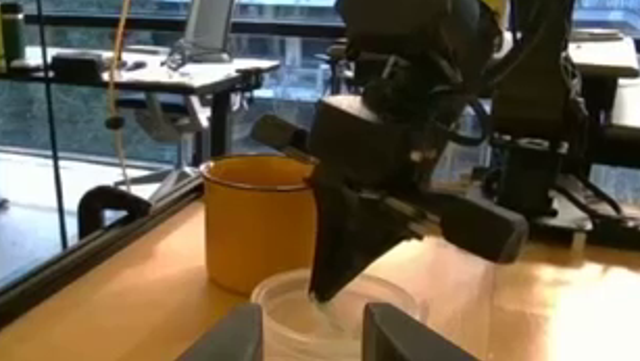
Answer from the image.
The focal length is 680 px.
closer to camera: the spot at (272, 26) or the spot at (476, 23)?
the spot at (476, 23)
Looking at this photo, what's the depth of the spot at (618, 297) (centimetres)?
60.6 centimeters
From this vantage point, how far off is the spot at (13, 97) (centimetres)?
337.1 centimeters
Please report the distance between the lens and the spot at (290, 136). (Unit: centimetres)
46.4 centimeters
